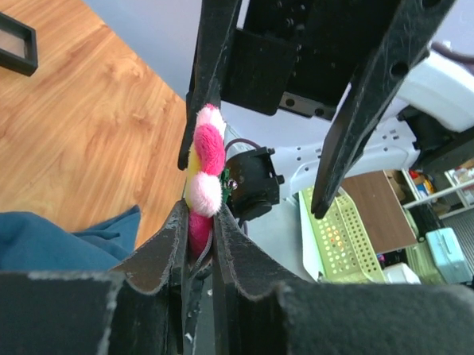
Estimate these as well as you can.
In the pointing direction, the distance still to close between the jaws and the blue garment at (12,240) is 1 in.
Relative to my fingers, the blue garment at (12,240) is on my left.
